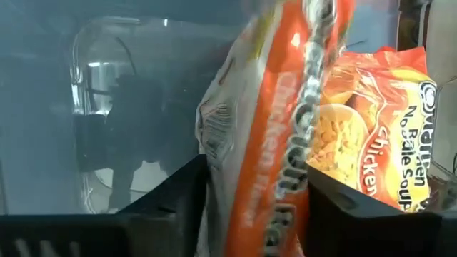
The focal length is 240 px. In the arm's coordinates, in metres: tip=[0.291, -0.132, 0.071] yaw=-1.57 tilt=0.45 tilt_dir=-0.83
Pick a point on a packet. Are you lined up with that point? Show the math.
Packet: at (258, 108)
Spot straight below the gripper: (208, 146)
Offset right in the image ≈ -0.013 m, after correcting for the viewing angle (in raw pixels, the point is right of the landing spot)
Offset up in the image ≈ 0.027 m
Image right, in the arm's axes = (cos(yaw), sin(yaw)) = (cos(-1.57), sin(-1.57)) = (0.001, -1.000)
Image up, in the arm's axes = (-sin(yaw), cos(yaw)) = (1.000, 0.001)
Move = offset right × image right + offset up × image up = -0.013 × (0.001, -1.000) + 0.027 × (1.000, 0.001) = (0.027, 0.013) m
Goal = tip + move = (0.291, -0.132) + (0.027, 0.013) = (0.318, -0.119) m
Length of the move = √(0.027² + 0.013²) = 0.030 m
Lined up (within 0.02 m)? 0.030 ≥ 0.02, so no
